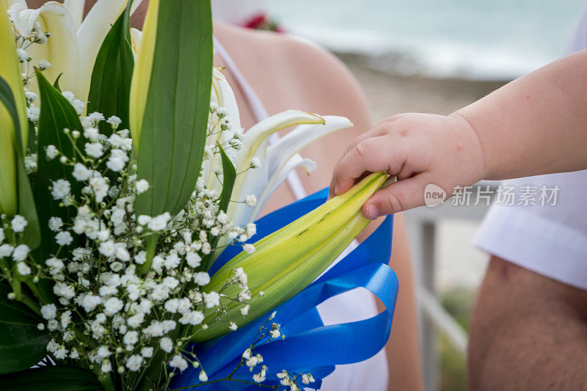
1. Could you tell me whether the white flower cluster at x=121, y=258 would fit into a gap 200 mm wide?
Yes.
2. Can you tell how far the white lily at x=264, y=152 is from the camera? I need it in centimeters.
44.9 cm.
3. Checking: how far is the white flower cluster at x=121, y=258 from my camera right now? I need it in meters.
0.359 m.
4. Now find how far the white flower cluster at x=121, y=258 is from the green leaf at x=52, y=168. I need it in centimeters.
6.8 cm.
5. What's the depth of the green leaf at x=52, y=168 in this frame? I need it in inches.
15.1 in.
